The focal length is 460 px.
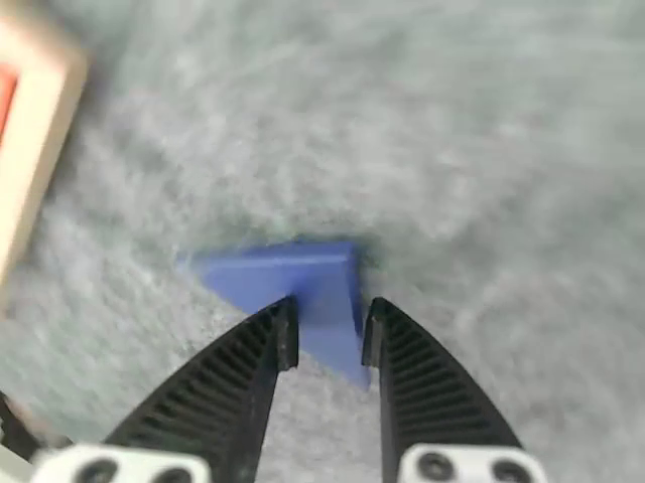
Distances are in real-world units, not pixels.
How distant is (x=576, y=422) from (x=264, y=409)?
100 millimetres

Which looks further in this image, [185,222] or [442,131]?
[185,222]

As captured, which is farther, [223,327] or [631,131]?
[223,327]

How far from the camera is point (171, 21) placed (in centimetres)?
9.9

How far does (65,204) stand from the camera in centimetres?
13.4

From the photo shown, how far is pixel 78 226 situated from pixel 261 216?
0.193 feet

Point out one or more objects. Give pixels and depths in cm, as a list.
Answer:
- dark blue triangle [302,275]: 12.2 cm

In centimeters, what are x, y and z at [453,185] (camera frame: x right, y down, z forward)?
(3.1, -1.2, 10.6)

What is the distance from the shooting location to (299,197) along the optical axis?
0.117 m

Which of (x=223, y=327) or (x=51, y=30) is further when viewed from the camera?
(x=223, y=327)

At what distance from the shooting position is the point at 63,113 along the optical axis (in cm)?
11.1

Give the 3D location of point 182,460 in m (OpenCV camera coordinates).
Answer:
(-0.021, 0.035, 0.073)

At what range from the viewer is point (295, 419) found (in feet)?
0.559

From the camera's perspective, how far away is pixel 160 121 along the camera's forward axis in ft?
0.370

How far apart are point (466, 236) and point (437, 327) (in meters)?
0.032

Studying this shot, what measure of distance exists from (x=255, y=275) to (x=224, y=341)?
2.8 centimetres

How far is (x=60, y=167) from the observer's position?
127 millimetres

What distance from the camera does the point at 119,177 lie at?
0.125 metres
